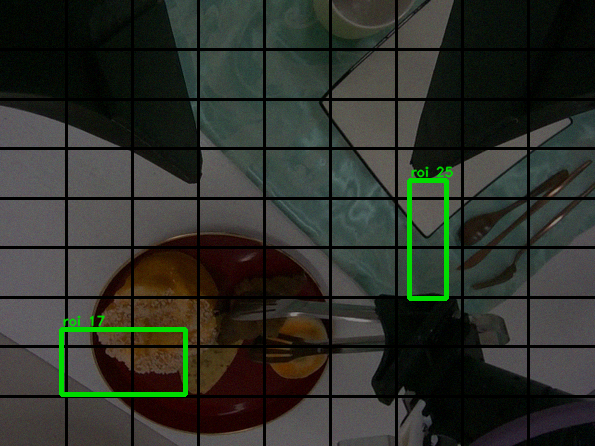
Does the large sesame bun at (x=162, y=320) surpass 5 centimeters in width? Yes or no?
Yes.
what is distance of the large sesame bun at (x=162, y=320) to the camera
Its depth is about 40.2 centimeters.
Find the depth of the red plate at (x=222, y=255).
That's 44.6 centimeters.
